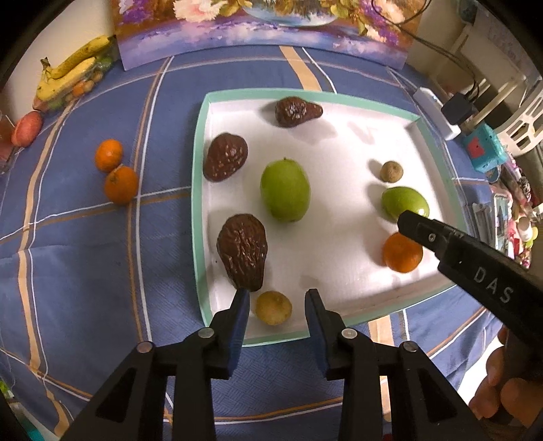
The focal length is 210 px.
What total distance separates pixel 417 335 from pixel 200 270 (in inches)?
8.84

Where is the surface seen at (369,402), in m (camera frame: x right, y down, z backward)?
(0.027, 0.048, -0.042)

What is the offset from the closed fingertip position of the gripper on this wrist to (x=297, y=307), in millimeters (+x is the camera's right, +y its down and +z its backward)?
(19, 22, -32)

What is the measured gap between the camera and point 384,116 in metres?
0.22

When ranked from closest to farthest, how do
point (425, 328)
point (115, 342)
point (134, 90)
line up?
point (115, 342) → point (425, 328) → point (134, 90)

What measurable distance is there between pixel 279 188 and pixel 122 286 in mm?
161

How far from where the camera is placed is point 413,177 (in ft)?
0.70

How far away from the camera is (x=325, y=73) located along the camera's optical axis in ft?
0.78

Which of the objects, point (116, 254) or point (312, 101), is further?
point (312, 101)

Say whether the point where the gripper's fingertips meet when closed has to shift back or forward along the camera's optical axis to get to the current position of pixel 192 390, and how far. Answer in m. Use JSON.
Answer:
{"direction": "back", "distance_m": 0.083}

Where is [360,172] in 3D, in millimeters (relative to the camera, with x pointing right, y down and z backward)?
(91, -71, -201)

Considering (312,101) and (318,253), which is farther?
(312,101)

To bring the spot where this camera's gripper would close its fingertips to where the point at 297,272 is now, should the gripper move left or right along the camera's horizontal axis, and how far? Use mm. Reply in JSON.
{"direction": "right", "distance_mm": 19}

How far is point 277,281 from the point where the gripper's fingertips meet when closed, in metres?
0.04

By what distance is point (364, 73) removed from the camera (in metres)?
0.27

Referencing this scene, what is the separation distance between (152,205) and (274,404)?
210mm

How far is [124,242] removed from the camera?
0.16 meters

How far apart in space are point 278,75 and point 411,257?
0.27m

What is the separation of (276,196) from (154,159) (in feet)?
0.45

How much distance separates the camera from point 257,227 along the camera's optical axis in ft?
0.47

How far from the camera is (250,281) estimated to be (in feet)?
0.47

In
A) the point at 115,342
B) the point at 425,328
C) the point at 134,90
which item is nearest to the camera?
the point at 115,342

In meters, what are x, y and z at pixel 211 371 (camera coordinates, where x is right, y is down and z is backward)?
(-0.023, 0.049, -0.064)

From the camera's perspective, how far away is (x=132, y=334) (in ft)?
0.45

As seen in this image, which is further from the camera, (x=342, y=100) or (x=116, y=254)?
(x=342, y=100)

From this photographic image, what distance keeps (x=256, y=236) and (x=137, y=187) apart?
0.13 m

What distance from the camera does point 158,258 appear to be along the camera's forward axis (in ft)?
0.52
